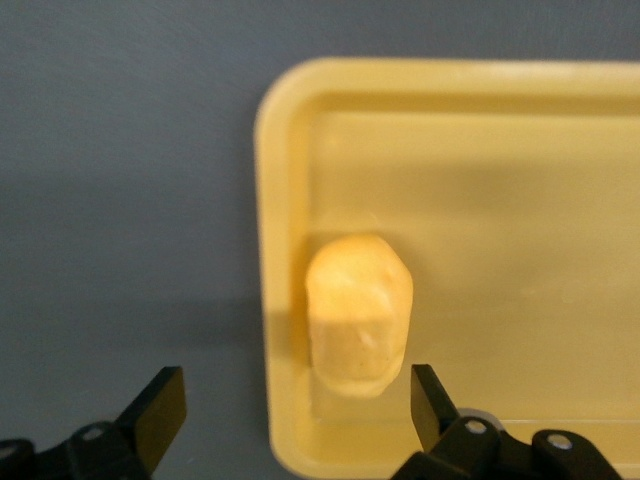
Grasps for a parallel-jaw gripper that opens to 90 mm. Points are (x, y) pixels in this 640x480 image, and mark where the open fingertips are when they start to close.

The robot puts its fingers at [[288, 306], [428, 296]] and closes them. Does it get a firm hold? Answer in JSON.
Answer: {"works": true}

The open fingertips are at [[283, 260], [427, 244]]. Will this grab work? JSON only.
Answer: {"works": false, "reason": "blocked"}

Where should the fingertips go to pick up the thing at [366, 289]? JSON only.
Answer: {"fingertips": [[293, 315], [422, 308]]}

